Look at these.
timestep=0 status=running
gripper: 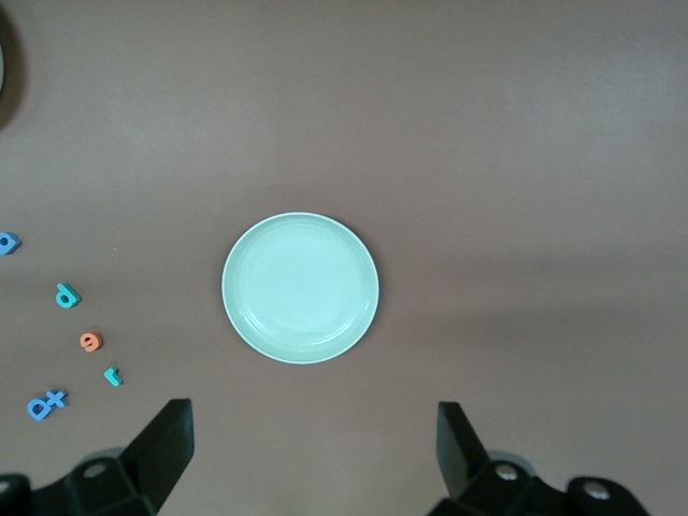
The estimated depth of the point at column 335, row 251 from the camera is 0.532 m.
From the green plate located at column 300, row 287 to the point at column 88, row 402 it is 0.359 m.
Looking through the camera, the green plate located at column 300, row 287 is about 0.546 m away.
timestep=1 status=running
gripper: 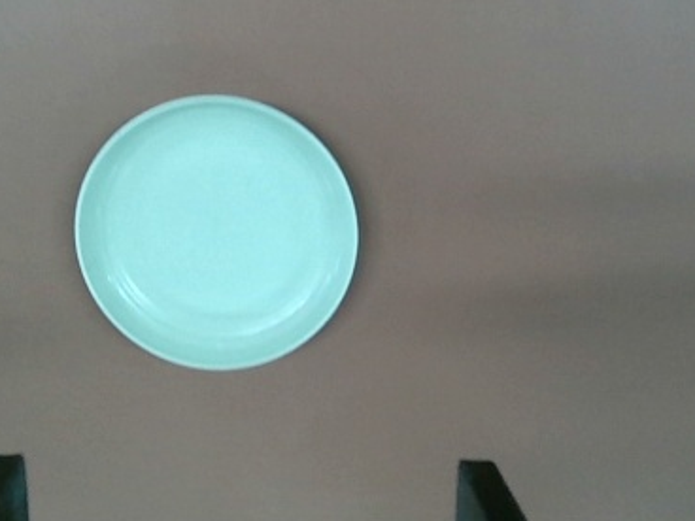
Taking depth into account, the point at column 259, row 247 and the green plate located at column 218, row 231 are 0.033 m apart.
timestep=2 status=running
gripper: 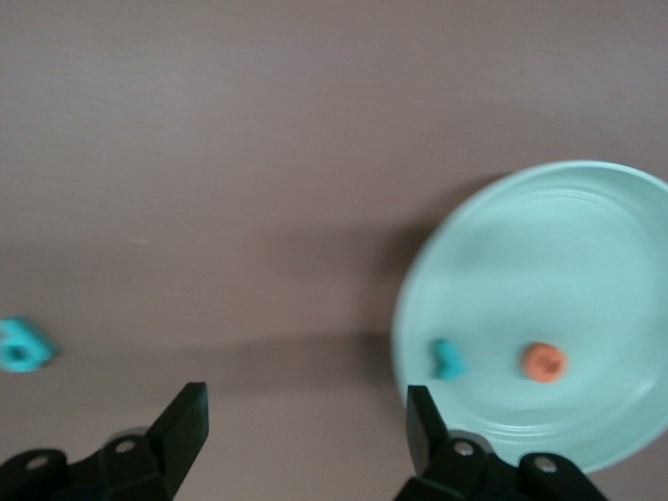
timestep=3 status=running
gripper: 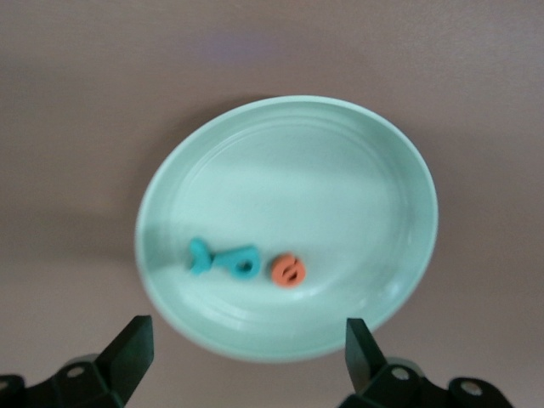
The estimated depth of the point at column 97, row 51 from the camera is 0.182 m.
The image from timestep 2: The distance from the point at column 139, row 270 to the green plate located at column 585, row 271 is 0.273 m.
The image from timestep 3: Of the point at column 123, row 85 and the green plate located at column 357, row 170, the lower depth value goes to the point at column 123, row 85.
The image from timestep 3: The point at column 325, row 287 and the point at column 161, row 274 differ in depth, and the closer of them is the point at column 161, row 274.
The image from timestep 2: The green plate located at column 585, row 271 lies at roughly 0.250 m from the camera.
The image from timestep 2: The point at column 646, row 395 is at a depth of 0.259 m.
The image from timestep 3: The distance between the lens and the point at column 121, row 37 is 0.180 m.
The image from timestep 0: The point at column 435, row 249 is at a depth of 0.535 m.
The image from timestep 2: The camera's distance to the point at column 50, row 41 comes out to 0.214 m.
